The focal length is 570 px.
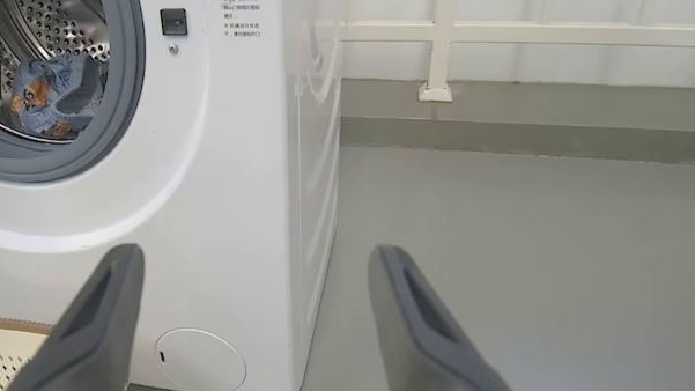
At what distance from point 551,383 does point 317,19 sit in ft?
1.60

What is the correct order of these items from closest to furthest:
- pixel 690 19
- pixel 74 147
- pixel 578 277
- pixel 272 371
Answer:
pixel 74 147
pixel 272 371
pixel 578 277
pixel 690 19

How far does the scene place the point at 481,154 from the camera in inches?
46.00

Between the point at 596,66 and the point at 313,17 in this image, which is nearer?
the point at 313,17

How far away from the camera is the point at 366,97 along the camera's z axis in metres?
1.25

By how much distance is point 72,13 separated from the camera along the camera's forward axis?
0.73 meters

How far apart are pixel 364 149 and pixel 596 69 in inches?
21.65

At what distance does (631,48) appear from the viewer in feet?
4.26

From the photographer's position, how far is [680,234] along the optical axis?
3.206ft

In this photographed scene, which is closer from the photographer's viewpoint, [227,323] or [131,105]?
[131,105]

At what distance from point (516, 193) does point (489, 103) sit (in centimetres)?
26.9

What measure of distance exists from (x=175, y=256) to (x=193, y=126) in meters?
0.13

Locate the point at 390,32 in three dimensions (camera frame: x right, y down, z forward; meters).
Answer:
(0.083, -0.327, 1.166)

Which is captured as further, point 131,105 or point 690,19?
point 690,19

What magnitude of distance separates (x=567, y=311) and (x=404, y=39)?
0.62m

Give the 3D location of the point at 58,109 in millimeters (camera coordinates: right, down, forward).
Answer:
(-316, -94, 576)

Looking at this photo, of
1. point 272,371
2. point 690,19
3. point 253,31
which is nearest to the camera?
point 253,31

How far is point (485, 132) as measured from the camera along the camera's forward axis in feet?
3.87

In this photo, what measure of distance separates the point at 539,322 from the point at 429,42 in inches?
24.59

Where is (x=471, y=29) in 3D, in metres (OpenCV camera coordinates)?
(0.238, -0.328, 1.171)

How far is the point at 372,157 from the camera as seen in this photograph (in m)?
1.14

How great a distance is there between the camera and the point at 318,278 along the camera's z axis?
29.45 inches

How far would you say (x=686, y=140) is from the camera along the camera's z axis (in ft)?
3.97
